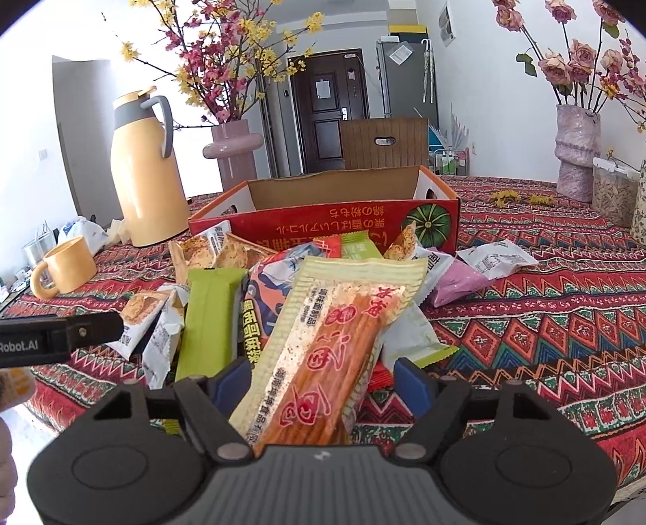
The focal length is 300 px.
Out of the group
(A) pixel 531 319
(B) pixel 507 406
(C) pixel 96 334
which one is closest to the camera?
(B) pixel 507 406

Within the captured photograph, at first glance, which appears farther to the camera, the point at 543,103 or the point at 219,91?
the point at 543,103

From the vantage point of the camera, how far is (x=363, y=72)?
4091 mm

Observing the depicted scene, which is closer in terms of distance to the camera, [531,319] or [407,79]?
[531,319]

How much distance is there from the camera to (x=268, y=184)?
0.545 metres

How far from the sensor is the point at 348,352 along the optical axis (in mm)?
159

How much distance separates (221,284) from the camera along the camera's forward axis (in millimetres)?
235

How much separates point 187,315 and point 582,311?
0.348 metres

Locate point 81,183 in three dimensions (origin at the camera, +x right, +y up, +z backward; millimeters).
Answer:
(-3067, 1108, -2857)

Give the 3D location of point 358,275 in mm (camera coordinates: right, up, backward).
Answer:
(24, -9, -206)

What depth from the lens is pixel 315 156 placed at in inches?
189.42

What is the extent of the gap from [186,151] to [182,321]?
10.348ft

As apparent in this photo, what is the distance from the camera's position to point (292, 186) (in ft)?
1.783

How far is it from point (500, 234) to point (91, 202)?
4.288 m

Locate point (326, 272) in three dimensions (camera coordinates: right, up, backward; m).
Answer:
(0.003, -0.007, -0.221)

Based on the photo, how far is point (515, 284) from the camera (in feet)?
0.867

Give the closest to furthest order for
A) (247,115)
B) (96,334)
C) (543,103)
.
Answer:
1. (96,334)
2. (543,103)
3. (247,115)

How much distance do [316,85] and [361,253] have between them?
494.3 centimetres

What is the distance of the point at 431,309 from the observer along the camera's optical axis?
0.816 ft

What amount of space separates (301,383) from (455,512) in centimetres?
12.6

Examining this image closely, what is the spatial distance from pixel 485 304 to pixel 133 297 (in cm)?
35.0

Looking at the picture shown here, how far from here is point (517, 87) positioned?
0.970 meters

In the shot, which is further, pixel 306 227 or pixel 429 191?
pixel 429 191
